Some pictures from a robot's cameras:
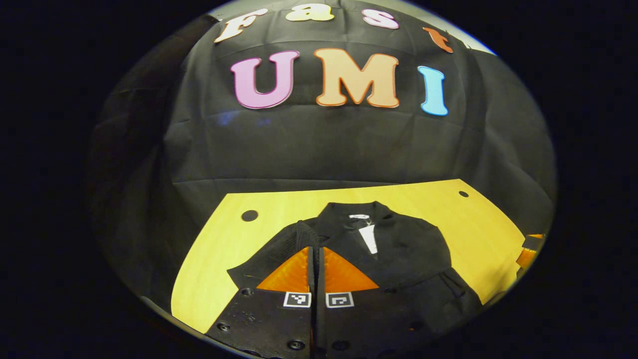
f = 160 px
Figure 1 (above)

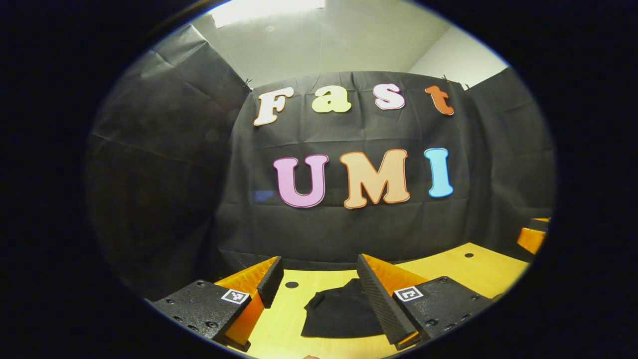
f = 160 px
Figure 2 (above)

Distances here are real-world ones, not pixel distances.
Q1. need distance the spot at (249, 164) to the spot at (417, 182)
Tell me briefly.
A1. Best guess: 91.3 cm.

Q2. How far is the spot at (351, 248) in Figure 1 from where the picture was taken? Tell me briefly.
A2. Close to 29.0 cm.

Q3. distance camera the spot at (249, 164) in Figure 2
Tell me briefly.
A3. I'd say 84.1 cm.

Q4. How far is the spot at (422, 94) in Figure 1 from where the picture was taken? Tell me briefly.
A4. That's 46.8 cm.

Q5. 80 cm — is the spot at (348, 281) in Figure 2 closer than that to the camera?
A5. yep

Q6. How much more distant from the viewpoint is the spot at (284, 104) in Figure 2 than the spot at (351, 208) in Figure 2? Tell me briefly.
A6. Just about 12.6 cm.

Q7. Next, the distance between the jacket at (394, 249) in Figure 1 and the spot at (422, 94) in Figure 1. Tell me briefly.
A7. It comes to 68.4 cm.

